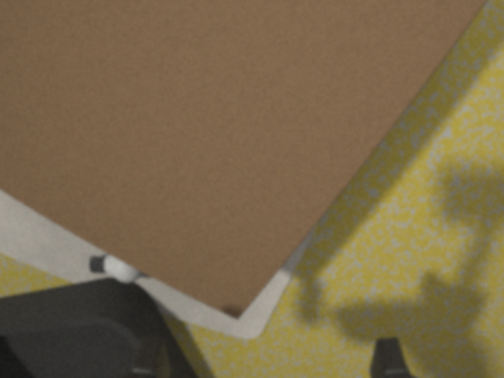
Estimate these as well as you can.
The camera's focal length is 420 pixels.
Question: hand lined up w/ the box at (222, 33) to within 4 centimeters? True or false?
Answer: false

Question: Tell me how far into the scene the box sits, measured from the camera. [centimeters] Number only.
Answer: 13.3

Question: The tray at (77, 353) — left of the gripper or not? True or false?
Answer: true

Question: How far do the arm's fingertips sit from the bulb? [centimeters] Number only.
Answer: 14.8

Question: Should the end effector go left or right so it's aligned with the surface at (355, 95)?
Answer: right

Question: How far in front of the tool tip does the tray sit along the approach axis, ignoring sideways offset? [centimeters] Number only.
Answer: 12.4

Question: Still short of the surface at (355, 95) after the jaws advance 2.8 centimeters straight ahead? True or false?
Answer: true

